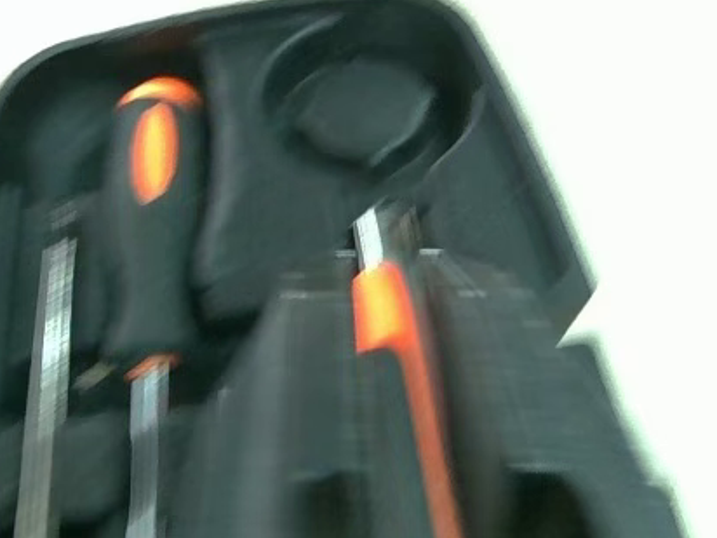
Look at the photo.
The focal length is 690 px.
**Question:** What distance separates the surface at (209, 42) from the camera, in meters? Just the number.
**Answer:** 0.194

**Question:** How far is the surface at (32, 314) away from the surface at (147, 251), in meters? Just the number.
**Answer:** 0.034

**Question:** What's nearer the camera in this picture, the surface at (26, 159) or the surface at (312, 286)?
**Answer:** surface at (312, 286)

**Question:** Next, the distance between the surface at (312, 286) and the surface at (26, 159). Answer in meters. Just the number.
**Answer:** 0.149

**Question:** depth of the surface at (101, 35)
Answer in meters. Just the number.
**Answer:** 0.195

**Question:** Estimate the distance from the camera to the surface at (32, 314). Answer in meters. Just the number.
**Answer:** 0.168

